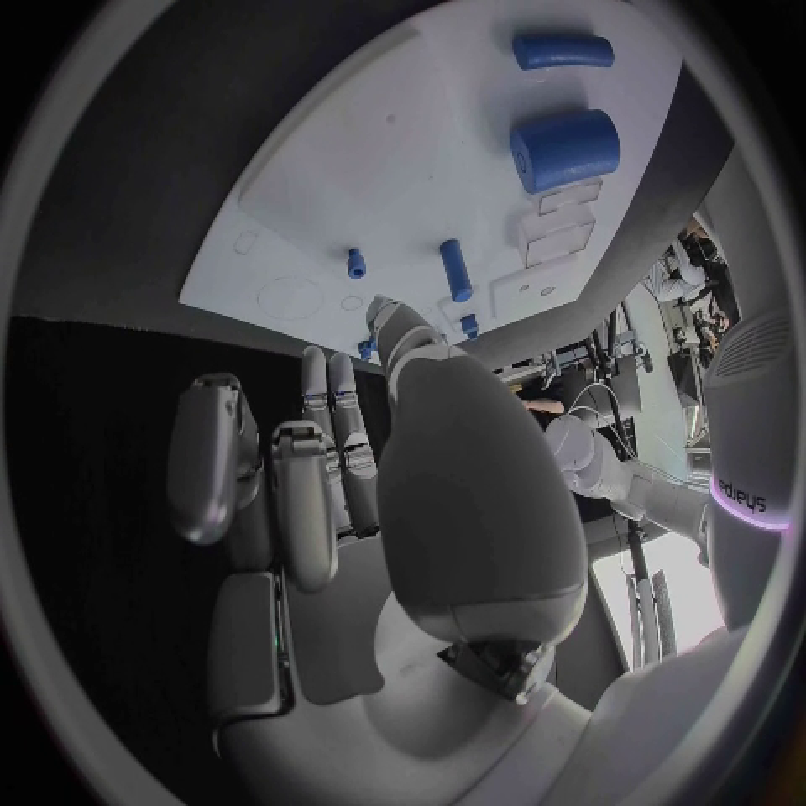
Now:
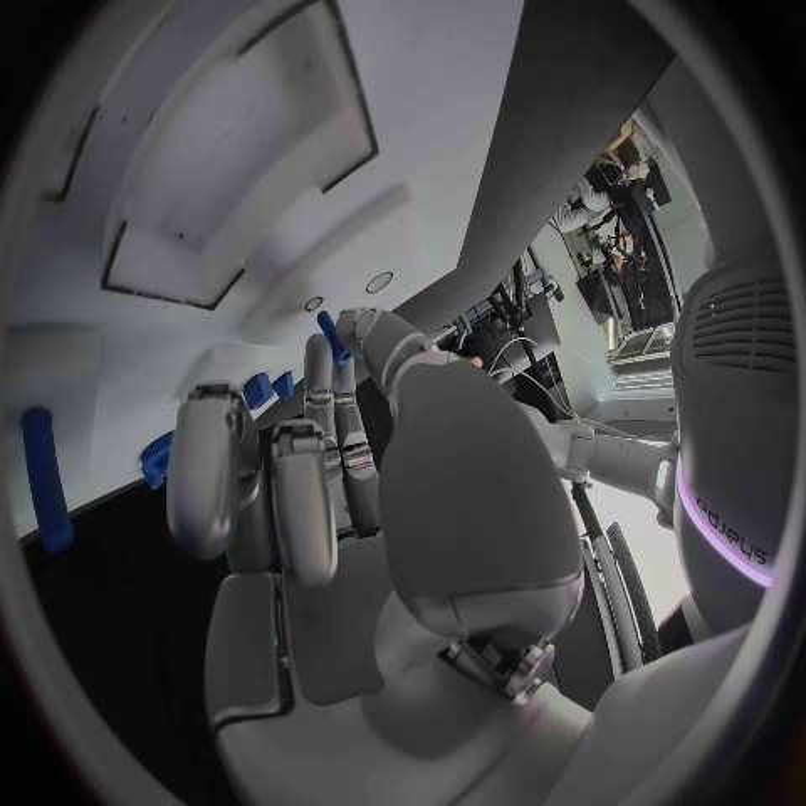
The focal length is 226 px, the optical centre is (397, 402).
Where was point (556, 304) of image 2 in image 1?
[644, 374]
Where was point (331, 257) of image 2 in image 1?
[543, 270]
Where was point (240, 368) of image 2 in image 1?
[472, 304]
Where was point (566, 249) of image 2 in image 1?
[661, 318]
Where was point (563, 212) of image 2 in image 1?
[661, 279]
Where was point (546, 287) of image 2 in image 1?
[636, 351]
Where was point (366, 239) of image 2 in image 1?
[556, 268]
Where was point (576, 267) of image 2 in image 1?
[669, 341]
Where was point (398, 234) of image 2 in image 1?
[565, 270]
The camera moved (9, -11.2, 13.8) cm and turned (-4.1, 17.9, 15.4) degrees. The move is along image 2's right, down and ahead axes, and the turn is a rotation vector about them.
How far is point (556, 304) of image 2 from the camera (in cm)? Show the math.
In image 1: (644, 374)
Lens distortion: too large to triangulate
Depth by eye ≈ 229.5 cm
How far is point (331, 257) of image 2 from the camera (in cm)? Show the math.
In image 1: (543, 270)
Lens distortion: too large to triangulate
Depth by eye ≈ 10.0 cm
